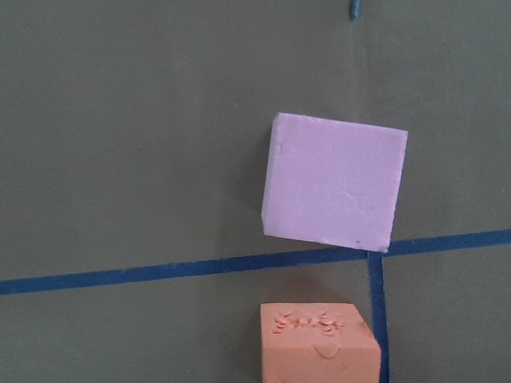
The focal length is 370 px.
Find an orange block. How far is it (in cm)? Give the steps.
Position in the image: (314, 342)
Endpoints: (262, 343), (377, 343)
Apparent size = 377 - 262 = 115 px
Actual size: about 5.8 cm
Distance from the camera = focal length * actual size / apparent size = 370 * 5.8 / 115 = 18.7 cm
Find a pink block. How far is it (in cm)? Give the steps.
Position in the image: (334, 171)
Endpoints: (266, 172), (397, 192)
Apparent size = sqrt((397 - 266)^2 + (192 - 172)^2) = 133 px
Actual size: about 6.4 cm
Distance from the camera = focal length * actual size / apparent size = 370 * 6.4 / 133 = 17.8 cm
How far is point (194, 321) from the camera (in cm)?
24.5
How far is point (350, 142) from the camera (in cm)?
17.5
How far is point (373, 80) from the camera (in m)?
0.230
